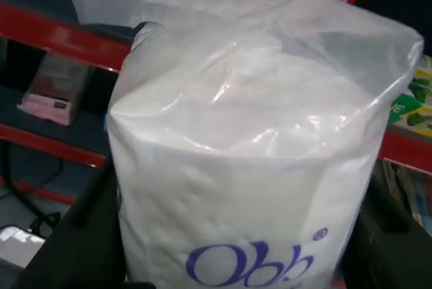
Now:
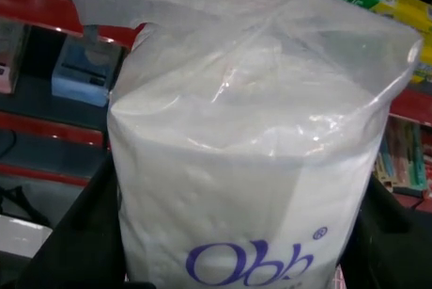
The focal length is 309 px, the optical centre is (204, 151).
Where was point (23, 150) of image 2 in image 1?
[66, 178]
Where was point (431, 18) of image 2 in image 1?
out of view
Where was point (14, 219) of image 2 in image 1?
hidden
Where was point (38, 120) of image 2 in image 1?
[88, 151]
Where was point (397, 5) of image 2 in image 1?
out of view
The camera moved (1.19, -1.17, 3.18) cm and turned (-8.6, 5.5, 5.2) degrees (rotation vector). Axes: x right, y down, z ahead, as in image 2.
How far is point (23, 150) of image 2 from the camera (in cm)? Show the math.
Match in image 1: (66, 178)
Lens distortion: small
Corrected for the turn = (66, 178) rotated by (8.6, -5.5, -5.2) degrees = (31, 146)
Parallax in x = 31 - 23 = 8 px, too small to triangulate
Estimated depth ≈ 103.9 cm
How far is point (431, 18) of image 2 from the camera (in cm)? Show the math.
Match in image 1: out of view, so can't triangulate
Estimated depth ≈ 35.5 cm
